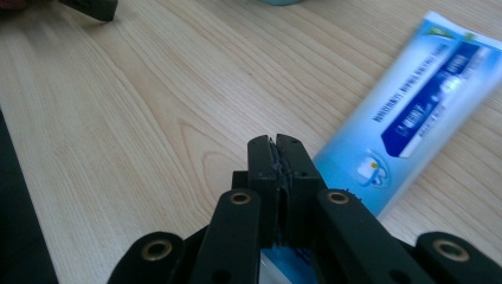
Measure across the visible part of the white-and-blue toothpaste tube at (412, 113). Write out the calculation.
True span ≈ 4.1 cm
Opposite edges: (376, 84), (447, 140)
Apparent span = √((447 - 376)² + (140 - 84)²) = 90 px
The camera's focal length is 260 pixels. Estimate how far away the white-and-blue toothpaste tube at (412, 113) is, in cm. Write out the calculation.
Depth = focal length · true span / apparent span = 260 · 4.1 / 90 = 11.8 cm
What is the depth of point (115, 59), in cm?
20.6
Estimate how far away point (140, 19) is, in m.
0.23
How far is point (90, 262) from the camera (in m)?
0.13
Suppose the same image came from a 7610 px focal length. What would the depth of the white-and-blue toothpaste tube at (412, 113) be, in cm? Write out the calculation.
Depth = focal length · true span / apparent span = 7610 · 4.1 / 90 = 346.7 cm
